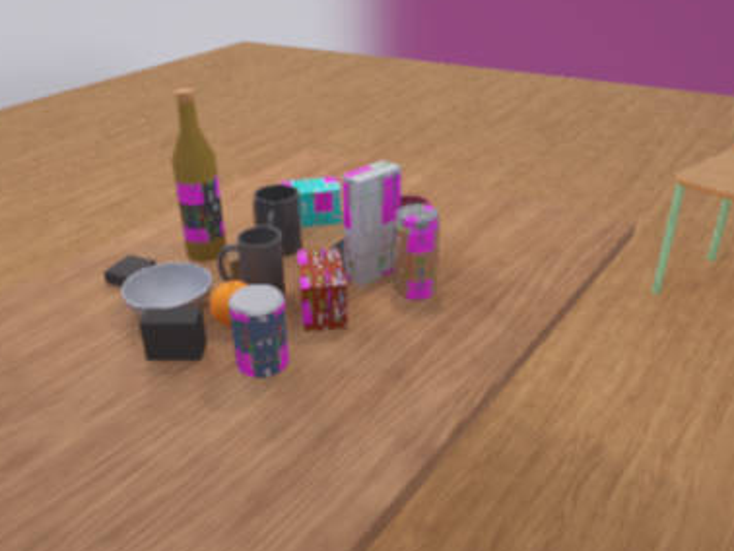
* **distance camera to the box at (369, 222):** 1.090m.
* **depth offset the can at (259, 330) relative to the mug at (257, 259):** -0.154m.
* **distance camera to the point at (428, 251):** 1.051m.
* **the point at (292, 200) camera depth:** 1.183m.
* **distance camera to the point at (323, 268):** 1.030m.
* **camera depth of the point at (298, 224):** 1.217m.
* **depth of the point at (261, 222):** 1.199m.
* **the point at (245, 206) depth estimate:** 1.420m.
